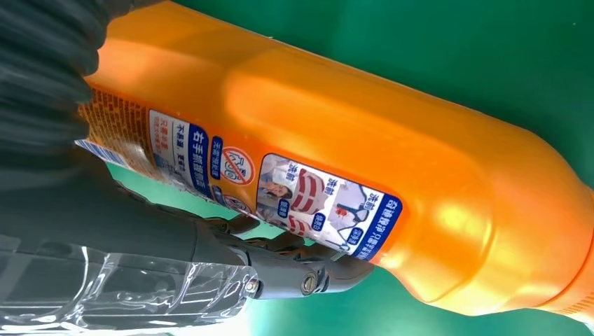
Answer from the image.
What is the depth value of pixel (232, 97), in inches? Round it.
Answer: 4 inches
Distance of the bottle at (350, 147) from the lens, in inches? Round it. Don't guess: give 'not visible' if it isn't shown.
Answer: 4 inches
